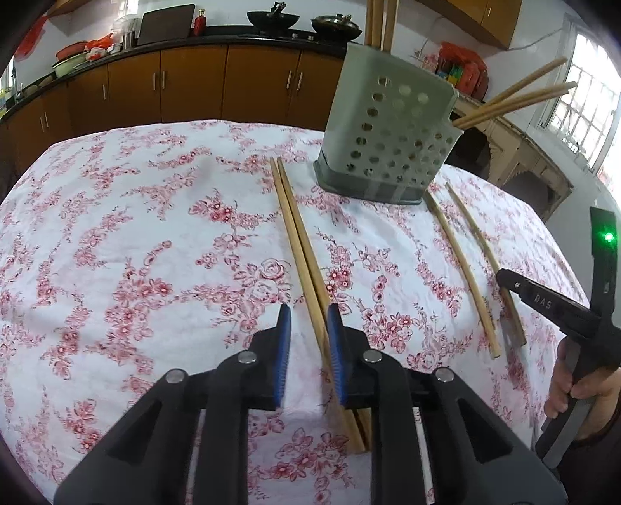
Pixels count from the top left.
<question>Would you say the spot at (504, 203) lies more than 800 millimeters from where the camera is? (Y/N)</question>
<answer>N</answer>
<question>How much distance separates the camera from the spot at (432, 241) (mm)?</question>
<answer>222 millimeters</answer>
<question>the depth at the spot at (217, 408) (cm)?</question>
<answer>5.2 centimeters</answer>
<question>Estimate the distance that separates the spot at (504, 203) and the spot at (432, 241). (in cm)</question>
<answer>37.7 centimeters</answer>
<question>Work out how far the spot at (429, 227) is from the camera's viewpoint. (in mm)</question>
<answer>238 millimeters</answer>
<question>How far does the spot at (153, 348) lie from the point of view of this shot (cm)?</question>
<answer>10.6 centimeters</answer>
